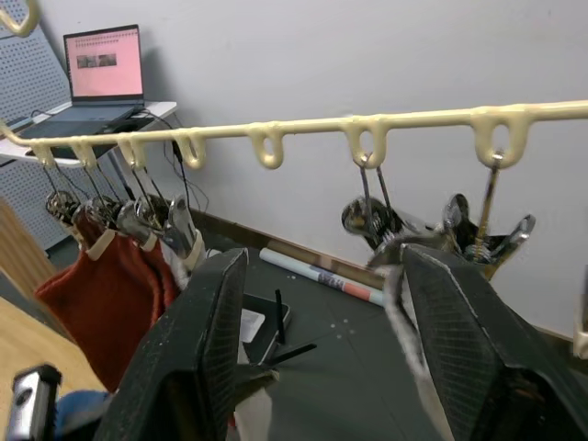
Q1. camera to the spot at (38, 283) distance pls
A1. 18.7 inches

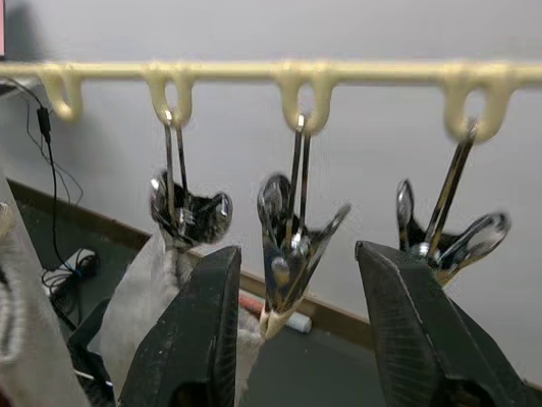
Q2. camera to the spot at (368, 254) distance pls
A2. 3.9 inches

